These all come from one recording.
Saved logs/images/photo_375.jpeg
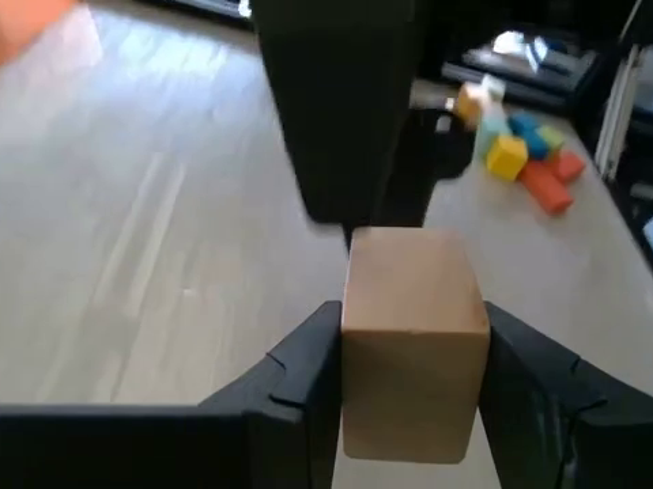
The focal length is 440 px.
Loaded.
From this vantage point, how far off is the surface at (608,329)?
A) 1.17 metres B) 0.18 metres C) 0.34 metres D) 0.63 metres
C
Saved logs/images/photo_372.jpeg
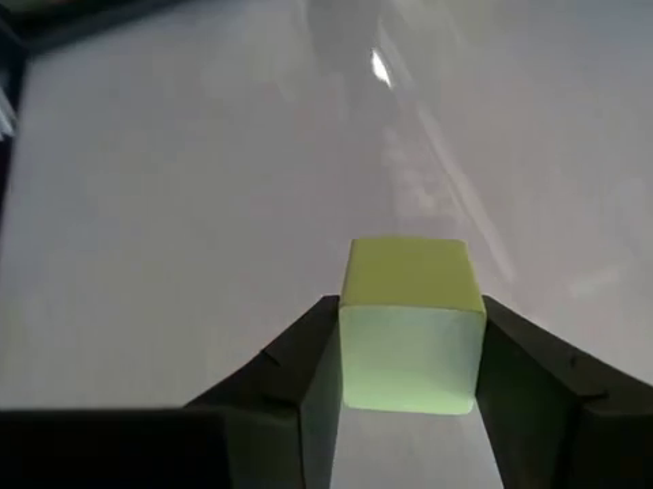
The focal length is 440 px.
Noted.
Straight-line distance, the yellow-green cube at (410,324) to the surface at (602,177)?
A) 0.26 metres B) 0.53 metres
A
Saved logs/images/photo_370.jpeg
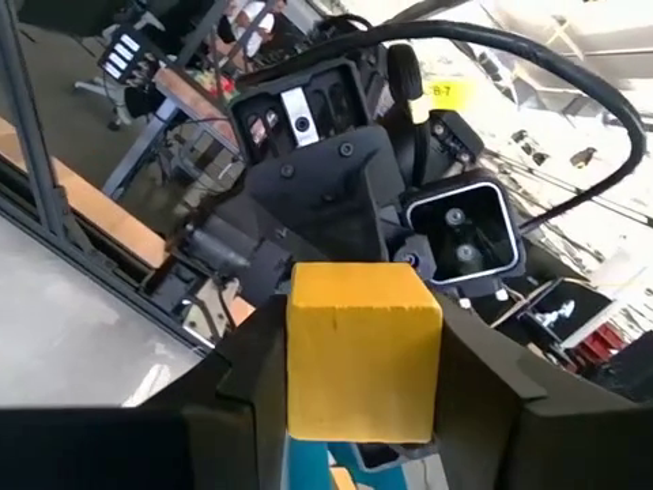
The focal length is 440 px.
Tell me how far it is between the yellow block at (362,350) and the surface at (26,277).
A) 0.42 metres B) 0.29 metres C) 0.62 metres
A
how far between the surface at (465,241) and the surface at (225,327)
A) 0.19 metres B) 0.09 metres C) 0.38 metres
C
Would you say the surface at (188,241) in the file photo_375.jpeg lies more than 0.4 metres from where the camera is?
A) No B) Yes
A
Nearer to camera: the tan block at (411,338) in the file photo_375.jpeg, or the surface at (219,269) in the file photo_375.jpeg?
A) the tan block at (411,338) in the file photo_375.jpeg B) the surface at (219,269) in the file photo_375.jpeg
A
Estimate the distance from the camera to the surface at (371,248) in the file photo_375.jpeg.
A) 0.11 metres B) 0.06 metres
A
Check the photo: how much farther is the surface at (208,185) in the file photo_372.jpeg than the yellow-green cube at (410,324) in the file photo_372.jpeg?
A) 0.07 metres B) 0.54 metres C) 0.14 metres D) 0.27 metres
D
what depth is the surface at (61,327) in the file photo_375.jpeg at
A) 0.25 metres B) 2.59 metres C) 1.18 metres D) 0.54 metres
A
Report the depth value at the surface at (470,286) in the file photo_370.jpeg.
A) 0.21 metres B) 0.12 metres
A
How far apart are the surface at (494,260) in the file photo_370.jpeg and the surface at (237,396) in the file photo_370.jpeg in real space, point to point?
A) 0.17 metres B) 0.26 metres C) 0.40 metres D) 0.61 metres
A
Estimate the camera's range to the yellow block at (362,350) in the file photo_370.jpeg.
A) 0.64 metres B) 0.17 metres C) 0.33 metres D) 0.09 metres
D
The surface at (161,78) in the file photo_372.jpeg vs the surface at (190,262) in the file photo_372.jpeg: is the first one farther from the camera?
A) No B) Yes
B
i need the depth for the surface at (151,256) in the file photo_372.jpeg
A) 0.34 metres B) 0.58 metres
A
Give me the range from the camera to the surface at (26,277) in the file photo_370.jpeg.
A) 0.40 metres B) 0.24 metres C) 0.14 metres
A
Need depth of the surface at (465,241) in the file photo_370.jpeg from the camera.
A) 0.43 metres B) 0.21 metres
B
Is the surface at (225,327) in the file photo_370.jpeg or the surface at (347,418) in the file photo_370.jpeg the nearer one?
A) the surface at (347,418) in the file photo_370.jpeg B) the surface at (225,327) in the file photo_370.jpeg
A
